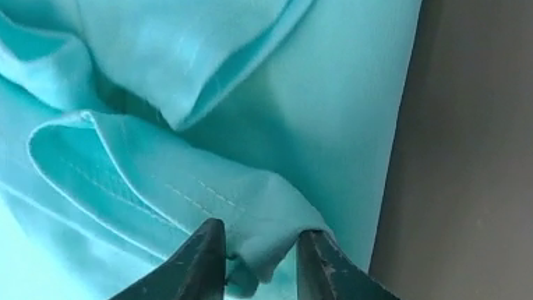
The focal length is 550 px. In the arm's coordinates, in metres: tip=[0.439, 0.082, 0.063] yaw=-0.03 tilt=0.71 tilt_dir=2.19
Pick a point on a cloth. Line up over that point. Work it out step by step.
Cloth: at (148, 38)
Going straight down, the gripper lands at: (260, 228)
Offset right in the picture ~ -0.056 m
Offset up in the picture ~ 0.045 m
Picture right, in the arm's axes = (cos(yaw), sin(yaw)) = (cos(-0.03), sin(-0.03)) = (1.000, -0.030)
Picture up, in the arm's axes = (-sin(yaw), cos(yaw)) = (0.030, 1.000)
Move = offset right * picture right + offset up * picture up = -0.056 * (1.000, -0.030) + 0.045 * (0.030, 1.000) = (-0.055, 0.047) m
Target = tip + move = (0.439, 0.082) + (-0.055, 0.047) = (0.384, 0.129) m
Length of the move = sqrt((-0.055)**2 + 0.047**2) = 0.072 m
Lined up already (within 0.02 m)? 0.072 >= 0.02, so no
